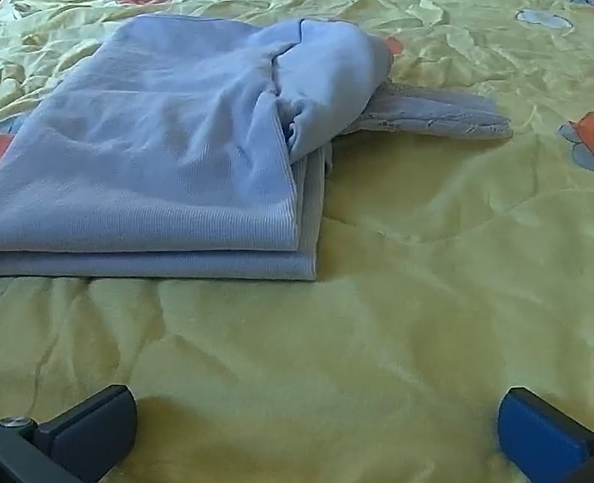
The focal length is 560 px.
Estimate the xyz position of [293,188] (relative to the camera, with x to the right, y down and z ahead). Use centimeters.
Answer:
(-0.1, -1.9, 20.1)

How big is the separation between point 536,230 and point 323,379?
111mm

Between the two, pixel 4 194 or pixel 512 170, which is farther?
pixel 512 170

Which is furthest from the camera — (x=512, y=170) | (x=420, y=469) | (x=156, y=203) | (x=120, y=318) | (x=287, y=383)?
(x=512, y=170)

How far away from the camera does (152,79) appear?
0.296m

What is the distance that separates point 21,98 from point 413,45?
284 millimetres

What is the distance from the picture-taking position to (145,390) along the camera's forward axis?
151 mm

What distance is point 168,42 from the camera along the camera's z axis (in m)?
0.350

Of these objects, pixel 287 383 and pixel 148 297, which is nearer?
pixel 287 383

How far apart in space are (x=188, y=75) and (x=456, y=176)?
157 mm

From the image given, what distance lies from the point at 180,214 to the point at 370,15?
1.212ft

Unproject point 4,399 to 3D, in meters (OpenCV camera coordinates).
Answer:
(-0.088, 0.046, 0.147)

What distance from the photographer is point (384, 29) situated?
43.8 cm

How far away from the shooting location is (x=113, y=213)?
191 mm

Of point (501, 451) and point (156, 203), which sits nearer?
point (501, 451)

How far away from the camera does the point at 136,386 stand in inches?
6.00

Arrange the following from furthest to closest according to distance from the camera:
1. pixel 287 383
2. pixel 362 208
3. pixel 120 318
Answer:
pixel 362 208
pixel 120 318
pixel 287 383

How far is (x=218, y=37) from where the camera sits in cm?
35.9

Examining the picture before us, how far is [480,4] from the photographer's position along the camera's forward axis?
0.550 m

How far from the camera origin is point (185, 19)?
0.370 metres

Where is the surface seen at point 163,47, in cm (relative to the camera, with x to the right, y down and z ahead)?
(-8.8, -12.6, 34.4)

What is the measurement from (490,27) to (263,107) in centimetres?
35.1

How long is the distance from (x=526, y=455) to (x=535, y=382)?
37 mm
